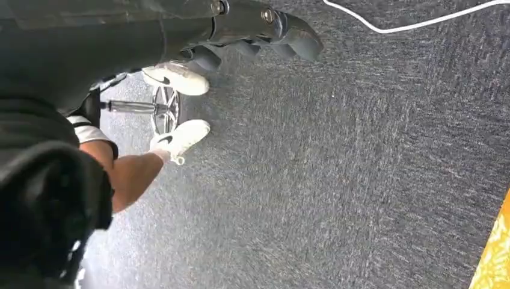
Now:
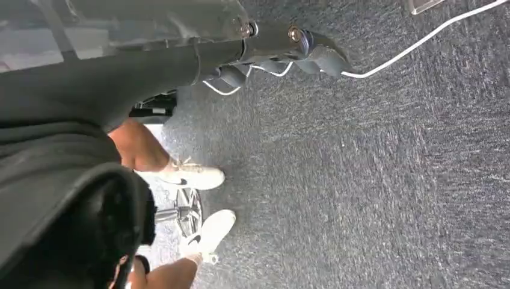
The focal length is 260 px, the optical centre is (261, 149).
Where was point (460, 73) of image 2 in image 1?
[476, 64]
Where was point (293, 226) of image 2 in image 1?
[260, 154]
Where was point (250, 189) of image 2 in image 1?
[231, 107]
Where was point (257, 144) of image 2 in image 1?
[249, 66]
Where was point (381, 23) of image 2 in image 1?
out of view
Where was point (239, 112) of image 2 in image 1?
hidden
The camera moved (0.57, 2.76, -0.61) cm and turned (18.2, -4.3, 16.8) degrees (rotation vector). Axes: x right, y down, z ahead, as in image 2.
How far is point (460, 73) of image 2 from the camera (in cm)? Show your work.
In image 1: (476, 64)
Lens distortion: small
With the camera's turn undone = (476, 64) rotated by (-18.2, 4.3, -16.8) degrees = (468, 87)
Shift in y = 87 - 73 = 14 px
Pixels from centre = 87 - 149 = -62 px
Depth = (focal length * move down - pixels from centre * move ahead) / shift = (260 * 2.76 - (-62) * (-0.61)) / 14 = (717.6 - 37.82) / 14 = 679.78 / 14 = 48.6 cm
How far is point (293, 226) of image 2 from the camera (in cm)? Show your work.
In image 1: (260, 154)
Lens distortion: small
With the camera's turn undone = (260, 154) rotated by (-18.2, 4.3, -16.8) degrees = (294, 236)
Shift in y = 236 - 226 = 10 px
Pixels from centre = 236 - 149 = 87 px
Depth = (focal length * move down - pixels from centre * move ahead) / shift = (260 * 2.76 - 87 * (-0.61)) / 10 = (717.6 - (-53.07)) / 10 = 770.67 / 10 = 77.1 cm
